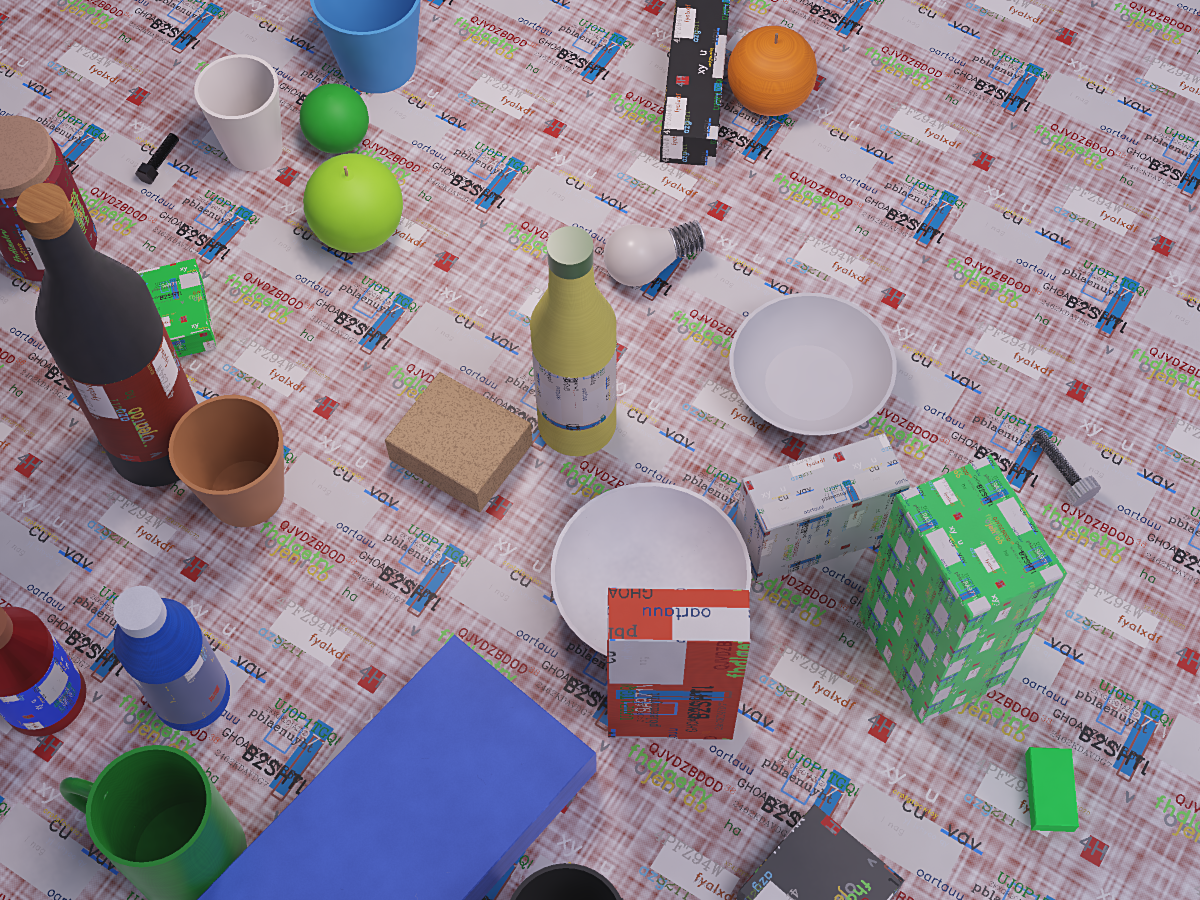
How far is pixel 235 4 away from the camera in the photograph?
4.934 ft

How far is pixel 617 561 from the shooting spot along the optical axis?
4.066ft

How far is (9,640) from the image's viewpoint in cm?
109.3

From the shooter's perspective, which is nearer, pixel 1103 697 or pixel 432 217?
pixel 1103 697

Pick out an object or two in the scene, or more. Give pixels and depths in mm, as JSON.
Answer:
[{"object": "bowl", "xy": [642, 551], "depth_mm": 1243}]

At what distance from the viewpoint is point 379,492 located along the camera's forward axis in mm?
1272

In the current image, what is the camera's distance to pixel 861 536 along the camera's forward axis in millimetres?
1224

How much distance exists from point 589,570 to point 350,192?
13.84 inches

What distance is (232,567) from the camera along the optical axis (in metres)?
1.244

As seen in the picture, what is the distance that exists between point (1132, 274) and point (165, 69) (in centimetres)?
82.7

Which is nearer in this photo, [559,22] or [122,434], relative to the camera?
[122,434]

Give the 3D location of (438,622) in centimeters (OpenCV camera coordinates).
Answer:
(-11.6, 12.4, 122.2)

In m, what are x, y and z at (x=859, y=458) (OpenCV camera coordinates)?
(0.180, 0.006, 1.182)

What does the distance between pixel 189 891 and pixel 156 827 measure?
7.7 cm

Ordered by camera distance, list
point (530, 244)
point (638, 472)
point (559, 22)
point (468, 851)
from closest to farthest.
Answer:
1. point (468, 851)
2. point (638, 472)
3. point (530, 244)
4. point (559, 22)

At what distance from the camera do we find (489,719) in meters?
1.144

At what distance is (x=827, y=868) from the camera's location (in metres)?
1.109

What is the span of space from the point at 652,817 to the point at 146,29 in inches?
32.46
